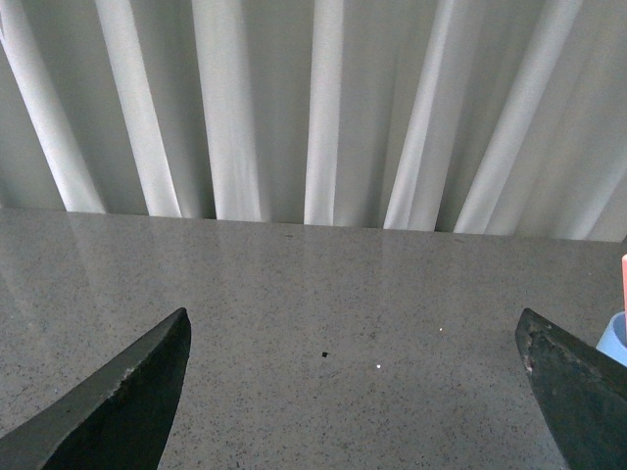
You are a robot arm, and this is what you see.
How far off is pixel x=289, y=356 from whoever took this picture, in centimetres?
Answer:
42.5 centimetres from the camera.
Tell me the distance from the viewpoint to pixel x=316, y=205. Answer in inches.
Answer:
It's roughly 26.1 inches from the lens.
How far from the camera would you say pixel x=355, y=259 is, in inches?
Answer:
23.2 inches or so.
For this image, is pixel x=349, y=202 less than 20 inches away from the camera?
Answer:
no
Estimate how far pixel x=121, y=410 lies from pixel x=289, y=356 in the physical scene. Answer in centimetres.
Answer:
Close to 36.8 centimetres.
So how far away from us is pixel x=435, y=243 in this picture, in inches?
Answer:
Close to 25.0 inches.
